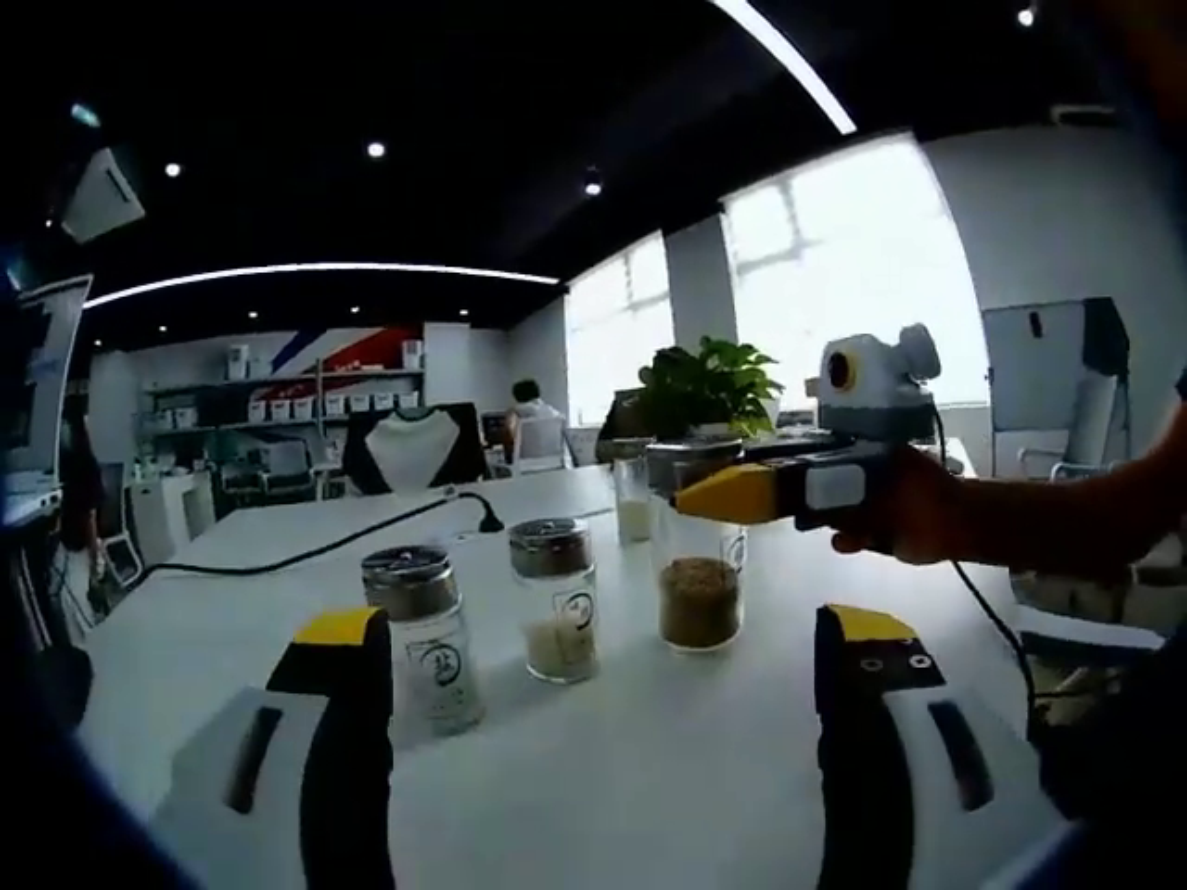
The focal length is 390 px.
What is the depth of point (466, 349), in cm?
512.4
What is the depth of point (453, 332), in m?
5.028
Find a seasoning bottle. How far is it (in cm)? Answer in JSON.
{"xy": [549, 547], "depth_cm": 18.9}
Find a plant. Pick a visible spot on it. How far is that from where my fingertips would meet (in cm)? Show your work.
Where the fingertips would meet: pixel (598, 593), depth: about 12.4 cm
Plant: pixel (718, 384), depth: about 93.7 cm
Ahead = object depth - fingertip depth = 93.7 - 12.4 = 81.3 cm
Right of the fingertips: about 28.4 cm
Down from the fingertips: about -19.6 cm
Total distance = sqrt(ahead^2 + right^2 + down^2) = sqrt(81.3^2 + 28.4^2 + (-19.6)^2) = 88.3 cm
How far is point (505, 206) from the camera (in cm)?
293.7
